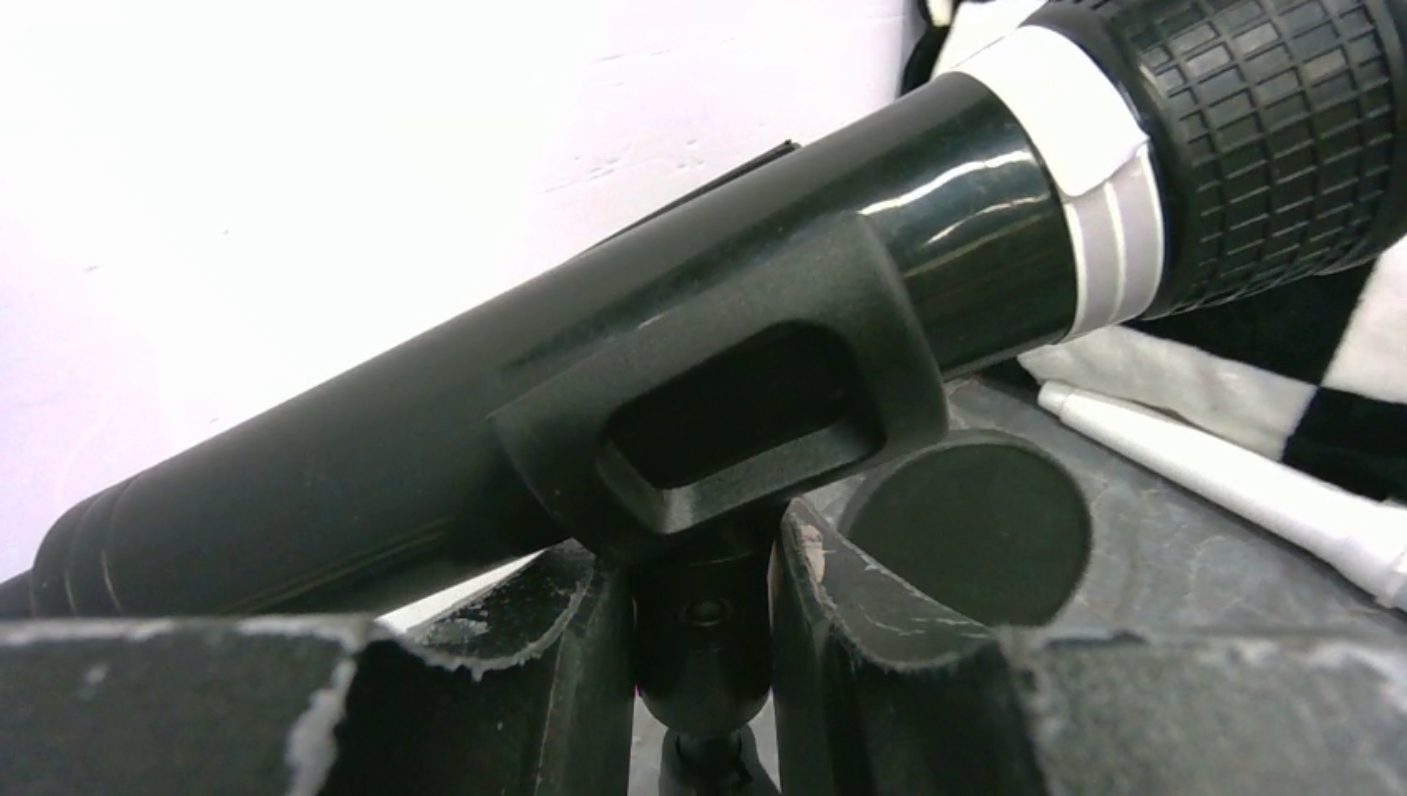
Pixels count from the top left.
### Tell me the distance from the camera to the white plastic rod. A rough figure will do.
~338 mm.

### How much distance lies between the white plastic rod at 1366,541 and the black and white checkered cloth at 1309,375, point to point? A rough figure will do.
~83 mm.

